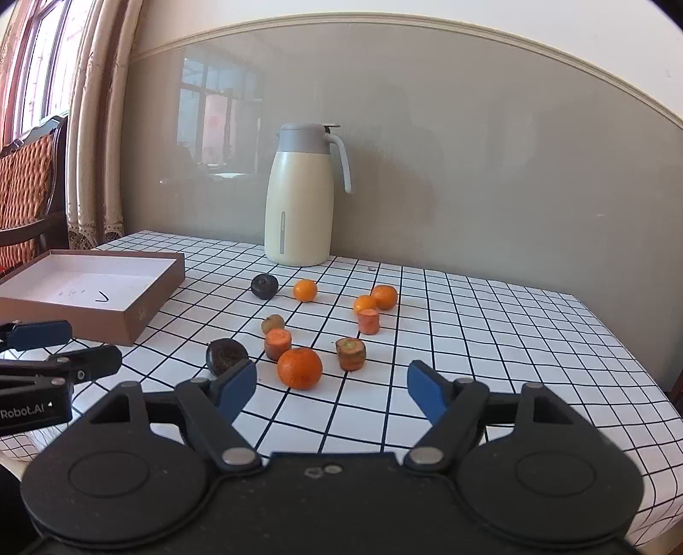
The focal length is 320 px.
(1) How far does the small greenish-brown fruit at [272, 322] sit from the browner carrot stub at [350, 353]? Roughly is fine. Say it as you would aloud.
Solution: Ten centimetres.
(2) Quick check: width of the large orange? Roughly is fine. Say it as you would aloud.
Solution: Four centimetres.
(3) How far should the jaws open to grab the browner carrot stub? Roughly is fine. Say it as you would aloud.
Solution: Three centimetres.
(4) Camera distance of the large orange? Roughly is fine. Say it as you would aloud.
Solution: Twenty-eight centimetres.
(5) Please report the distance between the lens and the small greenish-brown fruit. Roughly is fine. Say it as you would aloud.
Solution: Thirty-seven centimetres.
